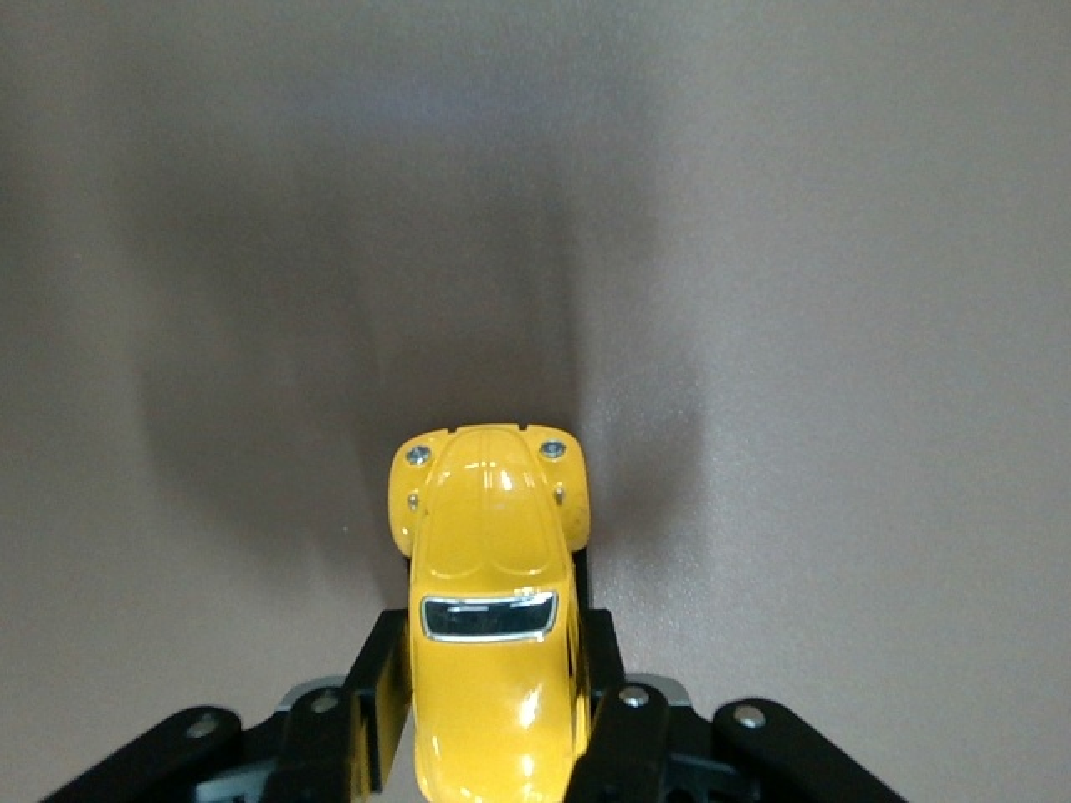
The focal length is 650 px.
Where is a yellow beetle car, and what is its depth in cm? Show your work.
Position in the image: (489, 501)
Edge pixels: (409, 614), (578, 613)
Size in pixels = sqrt((578 - 409)**2 + (614 - 613)**2) = 169 px
Real size ~ 3.5 cm
Distance from the camera = focal length * real size / size in pixels = 650 * 3.5 / 169 = 13.5 cm
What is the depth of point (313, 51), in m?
0.141
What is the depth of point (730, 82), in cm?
14.3
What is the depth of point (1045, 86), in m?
0.144
